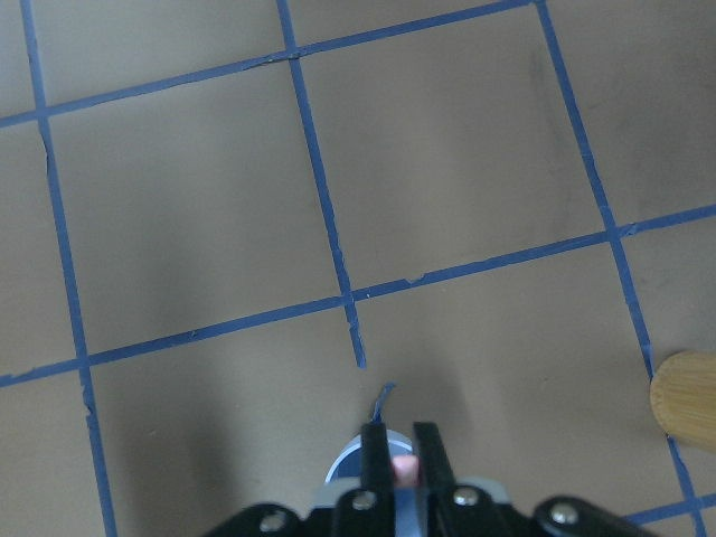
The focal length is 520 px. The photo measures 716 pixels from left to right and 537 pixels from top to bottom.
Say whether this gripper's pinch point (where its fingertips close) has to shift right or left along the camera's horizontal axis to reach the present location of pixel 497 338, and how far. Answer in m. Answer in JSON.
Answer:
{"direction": "right", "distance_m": 0.106}

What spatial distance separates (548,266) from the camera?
46.3 cm

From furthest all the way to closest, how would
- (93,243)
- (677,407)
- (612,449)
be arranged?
(93,243), (612,449), (677,407)

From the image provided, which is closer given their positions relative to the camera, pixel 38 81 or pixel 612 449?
pixel 612 449

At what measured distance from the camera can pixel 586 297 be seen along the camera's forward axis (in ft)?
1.507

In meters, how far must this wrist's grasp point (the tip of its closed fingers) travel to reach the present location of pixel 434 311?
0.305

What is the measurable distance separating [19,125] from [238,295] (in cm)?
26.9

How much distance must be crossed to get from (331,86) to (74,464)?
1.342 feet

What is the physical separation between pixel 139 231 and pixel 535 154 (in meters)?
0.371

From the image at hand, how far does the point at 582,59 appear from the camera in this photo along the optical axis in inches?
19.27

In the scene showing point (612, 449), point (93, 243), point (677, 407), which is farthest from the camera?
point (93, 243)

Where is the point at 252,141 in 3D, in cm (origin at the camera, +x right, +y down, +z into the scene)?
(-10.5, -11.6, 48.3)

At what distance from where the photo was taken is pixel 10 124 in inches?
19.22

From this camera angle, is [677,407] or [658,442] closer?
[677,407]

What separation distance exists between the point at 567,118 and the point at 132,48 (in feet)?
1.377

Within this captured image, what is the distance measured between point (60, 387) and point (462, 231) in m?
0.383

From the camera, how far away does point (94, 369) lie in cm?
45.7

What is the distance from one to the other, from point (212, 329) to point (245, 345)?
3.3 centimetres

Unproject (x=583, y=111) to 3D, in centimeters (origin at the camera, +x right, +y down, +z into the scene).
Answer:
(20.4, -14.4, 48.3)

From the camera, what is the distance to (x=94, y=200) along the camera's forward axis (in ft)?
1.566

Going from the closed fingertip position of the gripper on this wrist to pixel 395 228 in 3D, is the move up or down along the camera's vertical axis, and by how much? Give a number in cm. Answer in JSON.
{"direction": "up", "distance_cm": 9.3}

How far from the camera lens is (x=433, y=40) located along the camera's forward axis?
49.4 cm

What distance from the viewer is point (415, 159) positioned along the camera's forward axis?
0.478 meters

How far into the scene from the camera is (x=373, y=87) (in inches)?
19.23

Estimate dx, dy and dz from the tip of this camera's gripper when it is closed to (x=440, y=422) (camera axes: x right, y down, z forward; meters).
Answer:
(0.054, 0.076, 0.287)

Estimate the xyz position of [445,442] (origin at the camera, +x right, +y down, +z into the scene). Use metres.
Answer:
(0.070, 0.153, 0.444)
